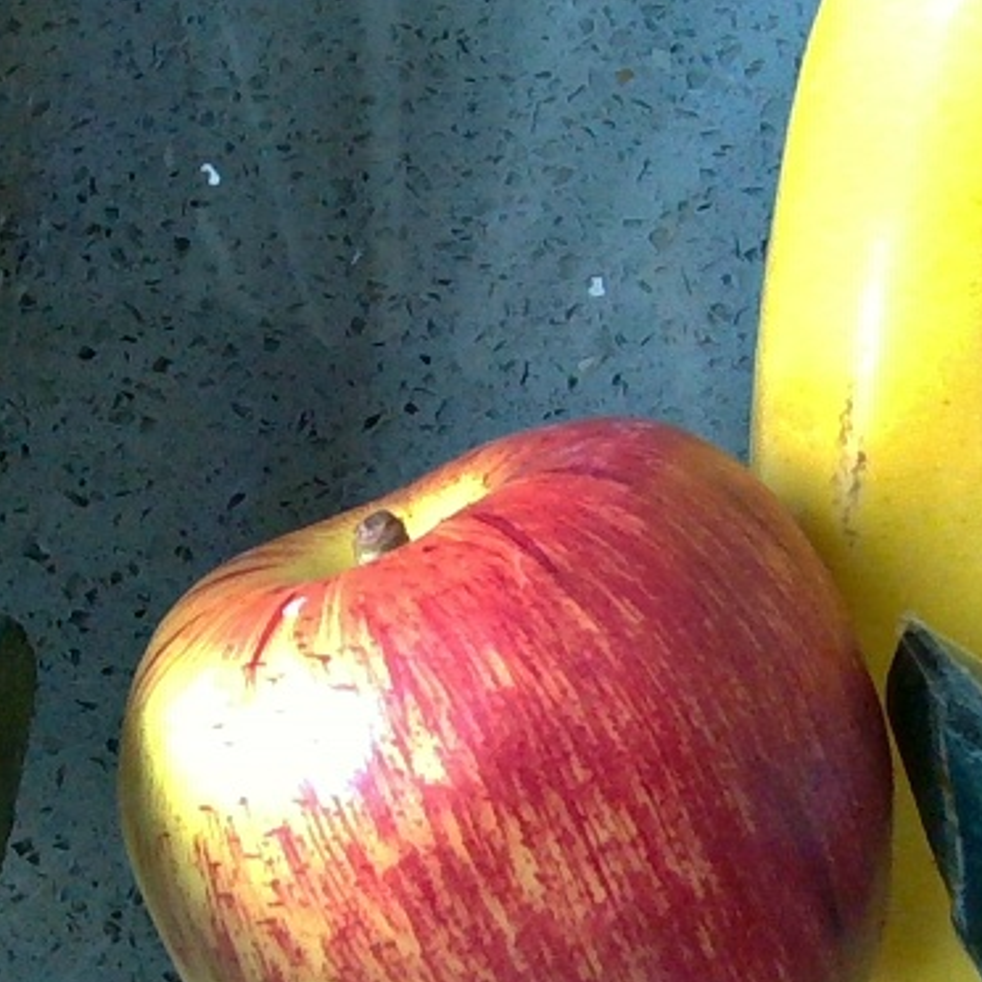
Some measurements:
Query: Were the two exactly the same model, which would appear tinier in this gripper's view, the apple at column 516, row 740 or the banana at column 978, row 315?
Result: The banana
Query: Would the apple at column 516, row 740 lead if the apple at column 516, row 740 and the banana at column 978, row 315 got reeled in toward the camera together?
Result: Yes
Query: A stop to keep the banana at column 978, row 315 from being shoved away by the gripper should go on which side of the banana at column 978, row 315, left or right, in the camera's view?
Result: Right
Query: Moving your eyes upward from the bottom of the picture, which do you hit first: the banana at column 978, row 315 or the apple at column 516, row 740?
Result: The apple
